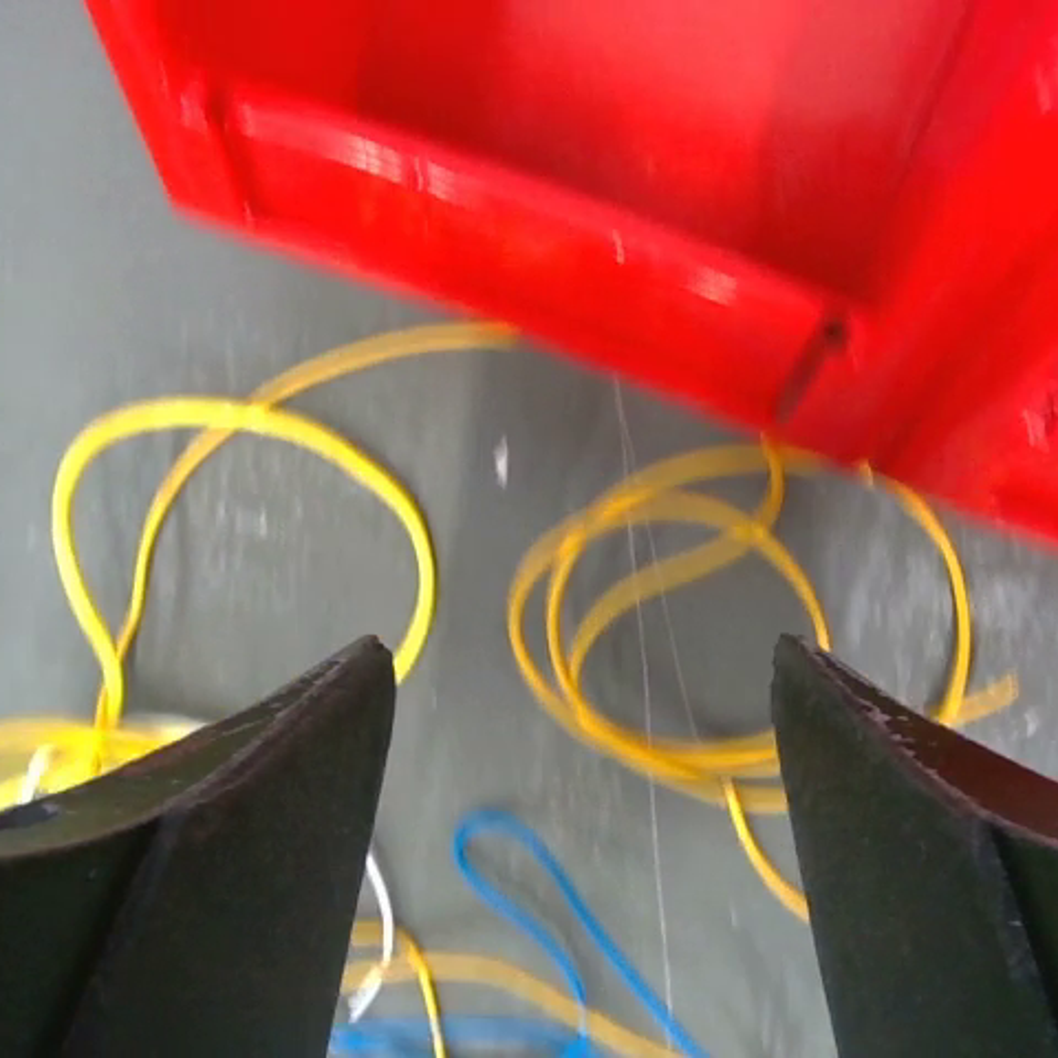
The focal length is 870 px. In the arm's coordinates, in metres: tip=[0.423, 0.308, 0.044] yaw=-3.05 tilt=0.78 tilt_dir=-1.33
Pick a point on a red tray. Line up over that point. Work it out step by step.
Red tray: at (973, 247)
Going straight down, the gripper lands at: (601, 624)
Gap right in the image ≈ 0.049 m
Gap up in the image ≈ 0.057 m
Image right, in the arm's axes = (cos(yaw), sin(yaw)) = (cos(-3.05), sin(-3.05)) = (-0.996, -0.091)
Image up, in the arm's axes = (-sin(yaw), cos(yaw)) = (0.091, -0.996)
Move = gap right * image right + gap up * image up = 0.049 * (-0.996, -0.091) + 0.057 * (0.091, -0.996) = (-0.044, -0.061) m
Goal = tip + move = (0.423, 0.308) + (-0.044, -0.061) = (0.379, 0.247) m
Length of the move = sqrt((-0.044)^2 + (-0.061)^2) = 0.075 m
Lined up already (within 0.02 m)? 0.075 >= 0.02, so no
